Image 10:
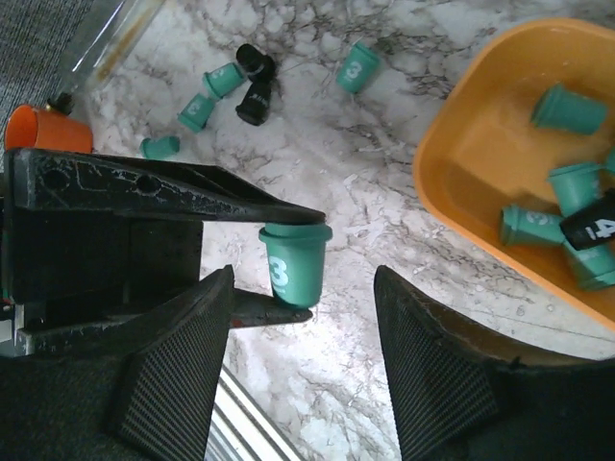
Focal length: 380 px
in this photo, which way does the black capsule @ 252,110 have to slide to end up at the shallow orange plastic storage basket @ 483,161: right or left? right
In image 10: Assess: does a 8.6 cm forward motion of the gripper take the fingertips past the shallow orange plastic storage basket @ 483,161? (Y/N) N
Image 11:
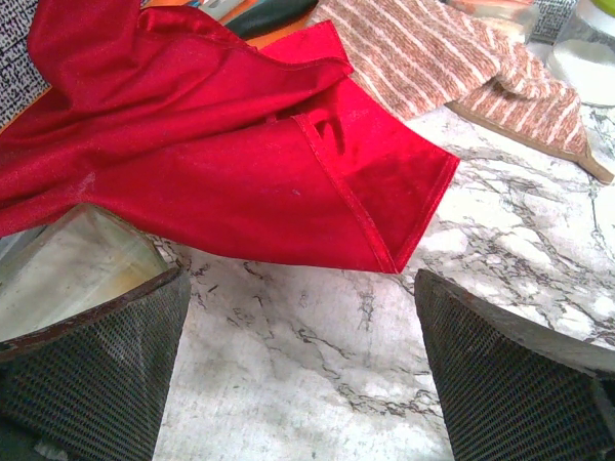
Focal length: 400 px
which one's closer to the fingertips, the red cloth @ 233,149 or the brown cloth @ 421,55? red cloth
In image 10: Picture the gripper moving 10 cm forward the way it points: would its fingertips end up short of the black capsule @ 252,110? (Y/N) Y
